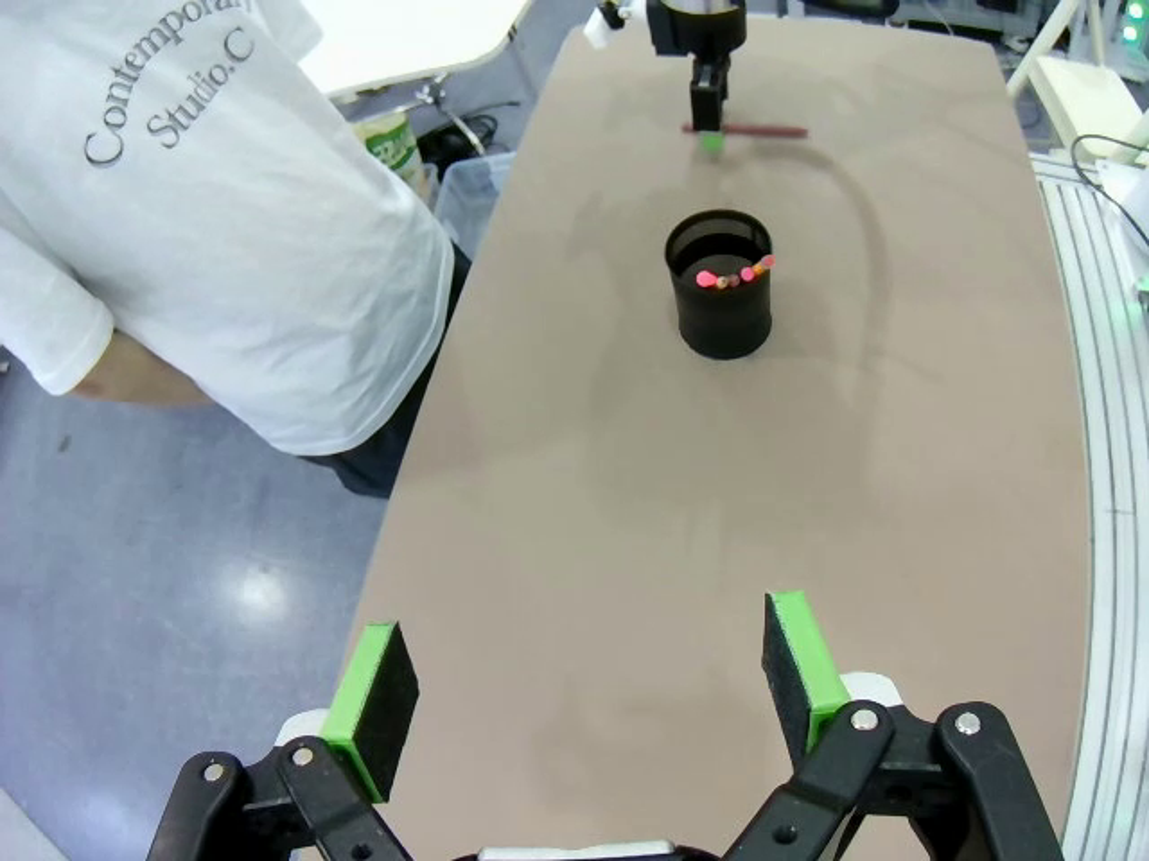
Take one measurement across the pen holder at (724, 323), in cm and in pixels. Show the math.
Real size ≈ 12.4 cm
Edge pixels: (719, 210), (719, 357)
Size in the image = 357 − 210 = 147 px
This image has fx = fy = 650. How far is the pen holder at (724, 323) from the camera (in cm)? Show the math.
Distance from the camera = focal length × real size / size in the image = 650 × 12.4 / 147 = 54.8 cm
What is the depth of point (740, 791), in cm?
40.8
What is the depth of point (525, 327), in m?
0.611
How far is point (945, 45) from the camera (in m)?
0.647
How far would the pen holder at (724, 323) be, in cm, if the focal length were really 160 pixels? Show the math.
Distance from the camera = focal length × real size / size in the image = 160 × 12.4 / 147 = 13.5 cm
